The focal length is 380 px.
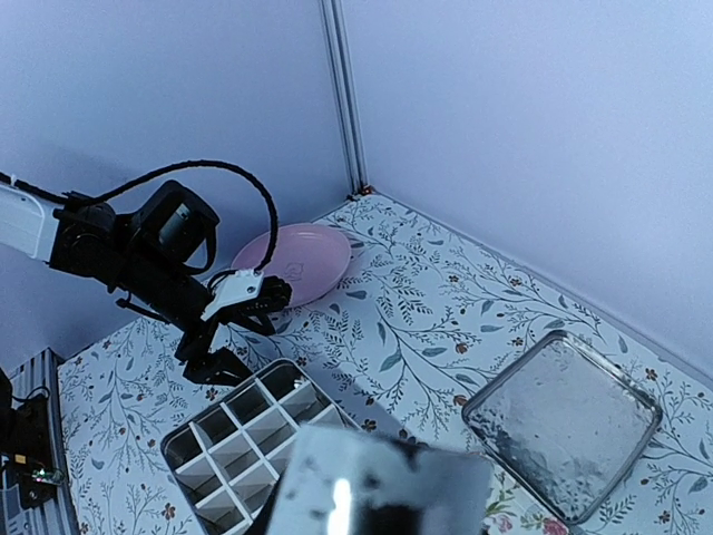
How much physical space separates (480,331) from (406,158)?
14.04 inches

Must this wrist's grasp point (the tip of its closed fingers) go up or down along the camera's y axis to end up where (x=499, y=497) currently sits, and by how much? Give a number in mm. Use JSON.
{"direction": "down", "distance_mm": 170}

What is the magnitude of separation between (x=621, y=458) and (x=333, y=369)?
35.3 cm

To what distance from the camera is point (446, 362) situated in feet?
1.444

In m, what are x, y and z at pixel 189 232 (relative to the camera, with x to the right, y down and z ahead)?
(-0.167, -0.033, 0.352)

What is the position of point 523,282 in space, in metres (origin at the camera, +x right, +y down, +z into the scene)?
(0.241, 0.025, 0.520)

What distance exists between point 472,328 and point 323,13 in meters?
0.600

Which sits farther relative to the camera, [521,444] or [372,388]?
[372,388]

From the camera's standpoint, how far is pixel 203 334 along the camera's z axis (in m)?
0.367

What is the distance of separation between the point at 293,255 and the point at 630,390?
540mm

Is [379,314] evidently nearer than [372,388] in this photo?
No

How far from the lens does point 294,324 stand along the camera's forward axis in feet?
1.715

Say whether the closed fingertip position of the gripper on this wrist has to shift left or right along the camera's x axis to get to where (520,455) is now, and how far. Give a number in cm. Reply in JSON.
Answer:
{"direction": "right", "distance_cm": 16.5}

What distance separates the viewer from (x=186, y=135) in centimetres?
56.5

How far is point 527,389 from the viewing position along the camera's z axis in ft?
1.273

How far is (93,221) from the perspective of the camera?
0.960 feet

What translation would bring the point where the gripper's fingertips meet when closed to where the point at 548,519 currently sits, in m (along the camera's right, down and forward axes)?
(0.174, 0.182, 0.172)

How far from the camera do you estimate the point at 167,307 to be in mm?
362

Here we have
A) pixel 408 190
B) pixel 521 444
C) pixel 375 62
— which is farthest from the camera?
pixel 408 190

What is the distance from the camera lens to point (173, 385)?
461 millimetres

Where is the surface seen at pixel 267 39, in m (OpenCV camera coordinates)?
(-0.156, -0.391, 0.567)

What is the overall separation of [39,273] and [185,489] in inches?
18.31

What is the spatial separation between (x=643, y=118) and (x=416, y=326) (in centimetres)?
37.8

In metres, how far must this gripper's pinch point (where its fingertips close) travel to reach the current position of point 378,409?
0.331

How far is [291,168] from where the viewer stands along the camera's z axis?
72.2 cm

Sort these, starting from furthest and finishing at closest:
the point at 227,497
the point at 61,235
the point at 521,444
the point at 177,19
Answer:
1. the point at 177,19
2. the point at 521,444
3. the point at 227,497
4. the point at 61,235

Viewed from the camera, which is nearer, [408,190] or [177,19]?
[177,19]
